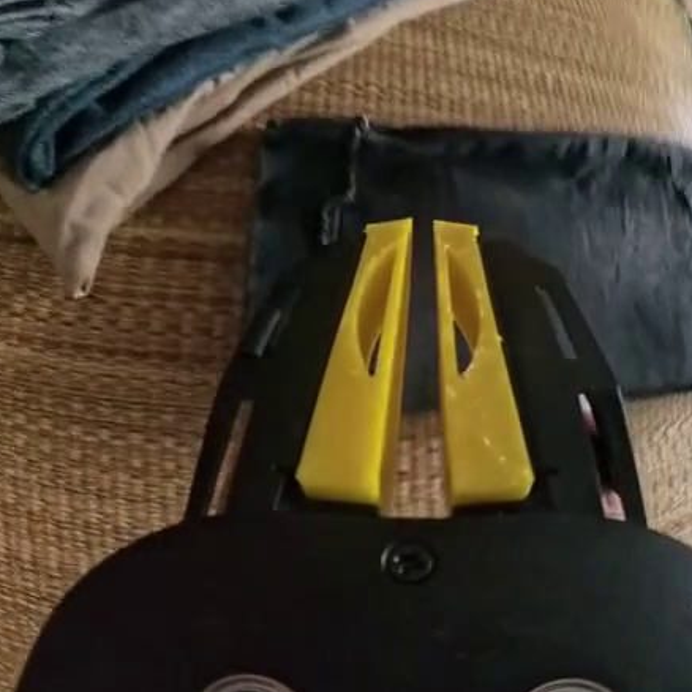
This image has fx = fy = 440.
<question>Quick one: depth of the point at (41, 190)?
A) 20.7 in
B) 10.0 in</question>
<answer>B</answer>
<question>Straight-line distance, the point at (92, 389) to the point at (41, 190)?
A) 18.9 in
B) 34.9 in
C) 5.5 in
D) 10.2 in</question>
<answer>C</answer>
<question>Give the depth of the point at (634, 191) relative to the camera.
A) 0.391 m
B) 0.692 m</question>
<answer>A</answer>
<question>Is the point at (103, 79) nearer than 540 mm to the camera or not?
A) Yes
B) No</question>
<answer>A</answer>
